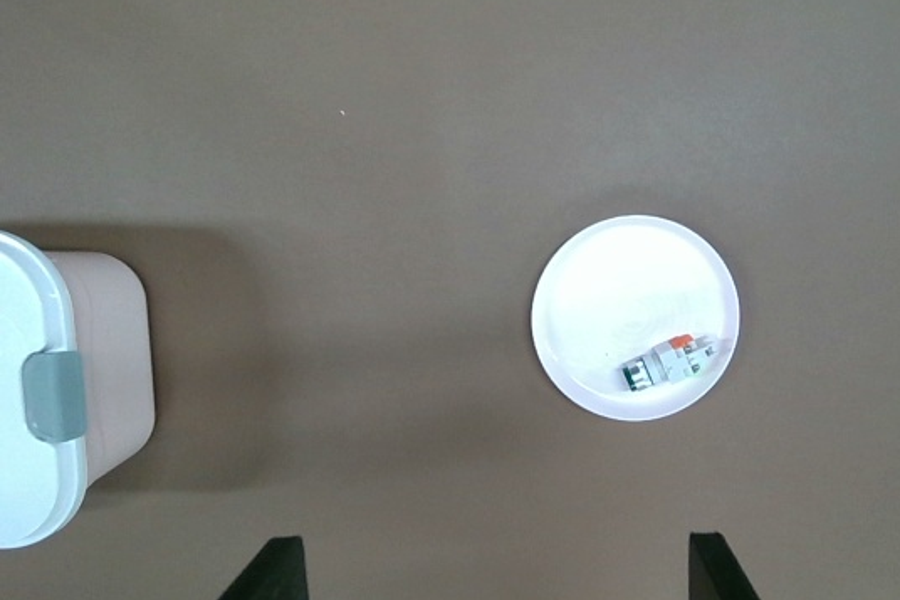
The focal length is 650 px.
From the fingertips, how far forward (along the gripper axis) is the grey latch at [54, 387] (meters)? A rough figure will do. About 0.30m.
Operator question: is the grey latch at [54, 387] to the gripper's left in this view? Yes.
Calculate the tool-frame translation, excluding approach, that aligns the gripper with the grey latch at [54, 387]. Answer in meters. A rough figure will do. Left: 0.33m, down: 0.03m.
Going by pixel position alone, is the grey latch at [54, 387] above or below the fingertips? Above.
